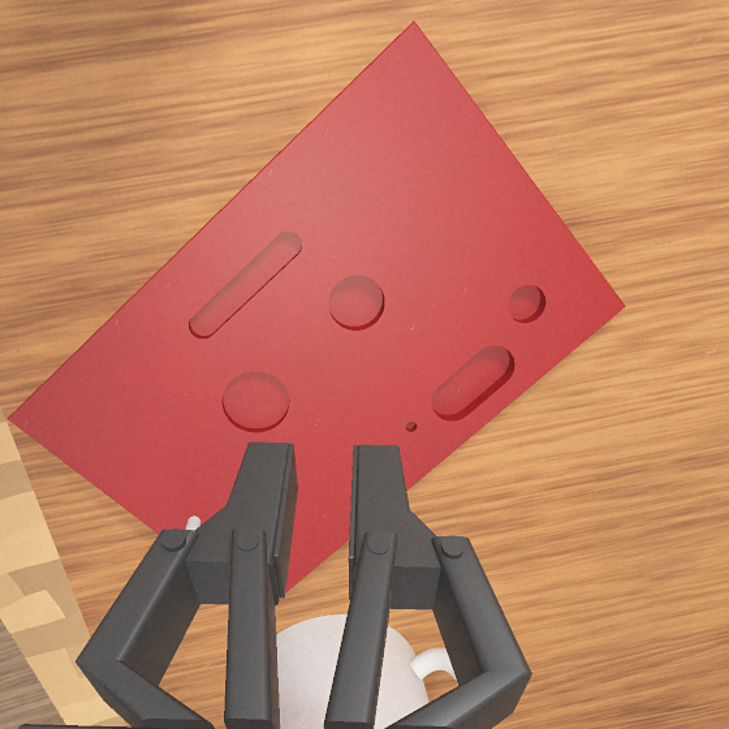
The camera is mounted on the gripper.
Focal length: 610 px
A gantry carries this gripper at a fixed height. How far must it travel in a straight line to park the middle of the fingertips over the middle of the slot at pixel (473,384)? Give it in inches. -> approximately 3 inches
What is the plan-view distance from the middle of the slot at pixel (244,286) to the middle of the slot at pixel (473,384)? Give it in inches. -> approximately 4 inches
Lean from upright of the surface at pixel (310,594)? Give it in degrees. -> approximately 90°
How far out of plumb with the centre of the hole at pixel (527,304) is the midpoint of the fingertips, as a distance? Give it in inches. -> approximately 4 inches
